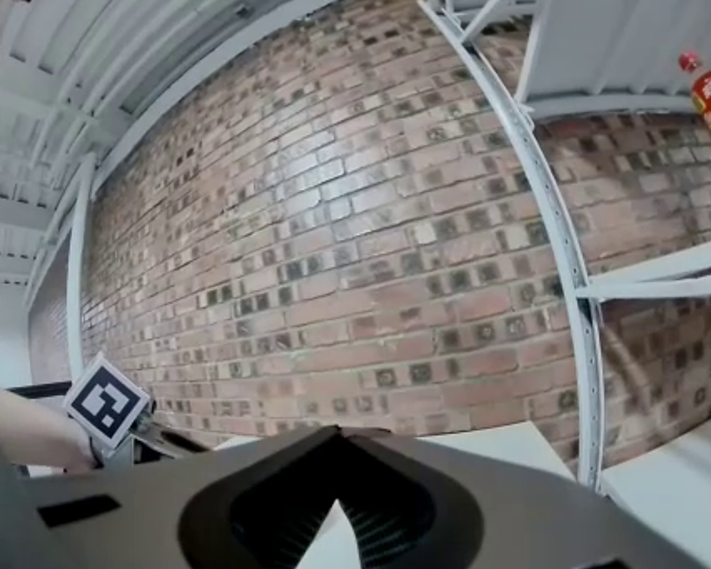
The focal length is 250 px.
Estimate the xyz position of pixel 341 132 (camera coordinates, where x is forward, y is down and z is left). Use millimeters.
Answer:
(662, -433, 36)

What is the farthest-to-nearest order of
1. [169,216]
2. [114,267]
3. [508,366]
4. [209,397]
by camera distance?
[114,267] → [169,216] → [209,397] → [508,366]

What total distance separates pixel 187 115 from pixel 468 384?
154.8 centimetres

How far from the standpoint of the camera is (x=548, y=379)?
44.2 cm

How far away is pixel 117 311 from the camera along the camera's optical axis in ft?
3.251

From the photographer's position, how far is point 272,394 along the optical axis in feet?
2.090

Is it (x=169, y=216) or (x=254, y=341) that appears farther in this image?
(x=169, y=216)

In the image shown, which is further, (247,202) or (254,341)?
(247,202)

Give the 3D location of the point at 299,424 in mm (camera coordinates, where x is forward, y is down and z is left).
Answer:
(603, 375, 147)

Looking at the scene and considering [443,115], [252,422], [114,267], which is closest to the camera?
[443,115]

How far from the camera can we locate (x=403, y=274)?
0.566 meters

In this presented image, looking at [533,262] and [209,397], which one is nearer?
[533,262]

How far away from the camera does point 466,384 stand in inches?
19.49

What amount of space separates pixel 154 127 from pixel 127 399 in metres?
1.661

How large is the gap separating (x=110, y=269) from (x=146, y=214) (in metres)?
0.463

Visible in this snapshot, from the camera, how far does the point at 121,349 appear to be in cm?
95.3

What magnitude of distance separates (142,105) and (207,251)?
1783mm

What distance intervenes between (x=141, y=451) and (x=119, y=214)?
5.229ft

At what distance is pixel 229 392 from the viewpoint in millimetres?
688

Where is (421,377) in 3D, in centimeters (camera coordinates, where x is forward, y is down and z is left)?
(52.6, 20.4, -14.7)

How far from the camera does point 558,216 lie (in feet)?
1.379

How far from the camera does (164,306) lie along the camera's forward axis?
837 millimetres

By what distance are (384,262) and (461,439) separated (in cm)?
42.3
